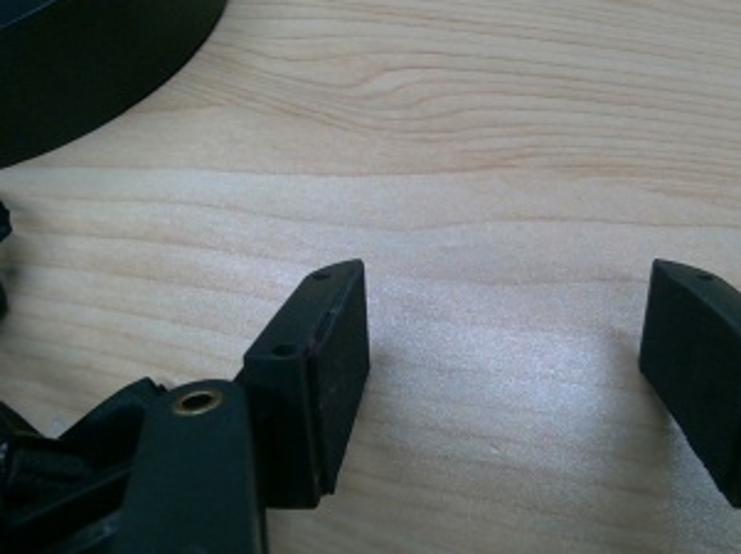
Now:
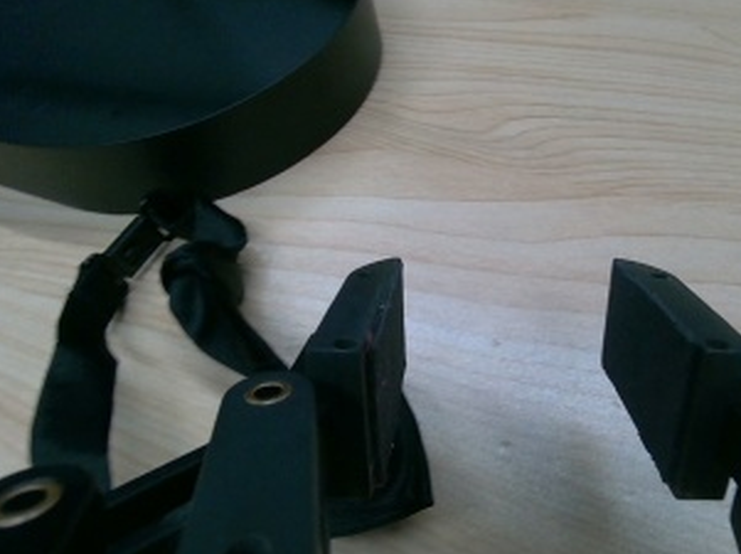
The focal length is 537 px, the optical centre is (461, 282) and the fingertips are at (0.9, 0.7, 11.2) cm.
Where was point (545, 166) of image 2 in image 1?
[424, 130]
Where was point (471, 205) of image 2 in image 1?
[327, 181]
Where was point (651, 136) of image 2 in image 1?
[555, 94]
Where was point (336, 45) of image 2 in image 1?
out of view
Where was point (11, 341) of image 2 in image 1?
out of view
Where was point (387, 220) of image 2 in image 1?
[217, 200]
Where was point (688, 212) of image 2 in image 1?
[595, 190]
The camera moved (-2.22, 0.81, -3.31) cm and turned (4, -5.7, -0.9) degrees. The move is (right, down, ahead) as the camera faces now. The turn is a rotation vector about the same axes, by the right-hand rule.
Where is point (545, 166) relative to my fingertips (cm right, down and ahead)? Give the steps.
In image 1: (424, 130)
Lens distortion: small
Without the rotation = (424, 130) rotated by (-4, 5.7, 0.9) degrees = (480, 170)
Shift in x = 480 − 545 = -65 px
Pixels from centre = 480 − 461 = 19 px
Depth = (focal length × move right − pixels from centre × move ahead) / shift = (537 × (-2.22) − 19 × (-3.31)) / (-65) = (-1192.14 − (-62.89)) / (-65) = -1129.25 / (-65) = 17.4 cm
Right of the camera = (x − centre x) × depth / focal length = (545 − 461) × 17.4 / 537 = 2.7 cm
Down from the camera = (y − centre y) × depth / focal length = (166 − 282) × 17.4 / 537 = -3.8 cm
Offset = (right, down, depth) − fingertips = (2.7, -3.8, 17.4) − (0.9, 0.7, 11.2) = (1.8, -4.5, 6.2) cm
Would the fingertips close on that exact spot? no
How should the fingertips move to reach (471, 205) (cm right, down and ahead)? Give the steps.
In image 1: (327, 181)
Lens distortion: small
Without the rotation = (327, 181) rotated by (-4, 5.7, 0.9) degrees = (385, 219)
Shift in x = 385 − 471 = -86 px
Pixels from centre = 385 − 461 = -76 px
Depth = (focal length × move right − pixels from centre × move ahead) / shift = (537 × (-2.22) − (-76) × (-3.31)) / (-86) = (-1192.14 − 251.56) / (-86) = -1443.7 / (-86) = 16.8 cm
Right of the camera = (x − centre x) × depth / focal length = (471 − 461) × 16.8 / 537 = 0.3 cm
Down from the camera = (y − centre y) × depth / focal length = (205 − 282) × 16.8 / 537 = -2.4 cm
Offset = (right, down, depth) − fingertips = (0.3, -2.4, 16.8) − (0.9, 0.7, 11.2) = (-0.6, -3.1, 5.6) cm
Would the fingertips close on that exact spot? no
